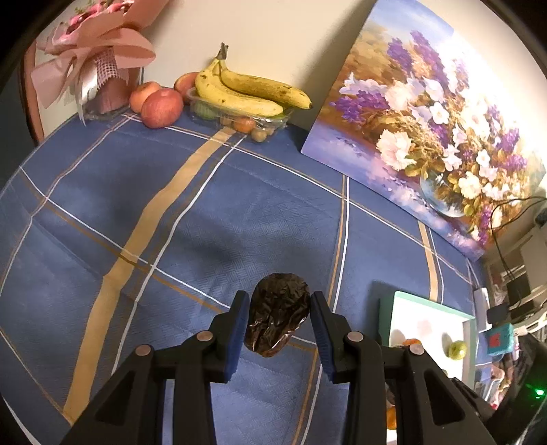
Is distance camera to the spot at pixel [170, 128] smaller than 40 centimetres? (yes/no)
Yes
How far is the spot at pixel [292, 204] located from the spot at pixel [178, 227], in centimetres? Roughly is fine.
15 centimetres
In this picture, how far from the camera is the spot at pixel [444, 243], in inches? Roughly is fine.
15 inches
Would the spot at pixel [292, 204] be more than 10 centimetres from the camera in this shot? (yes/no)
Yes
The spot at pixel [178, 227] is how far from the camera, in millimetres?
217 millimetres
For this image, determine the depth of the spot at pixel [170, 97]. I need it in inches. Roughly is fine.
10 inches
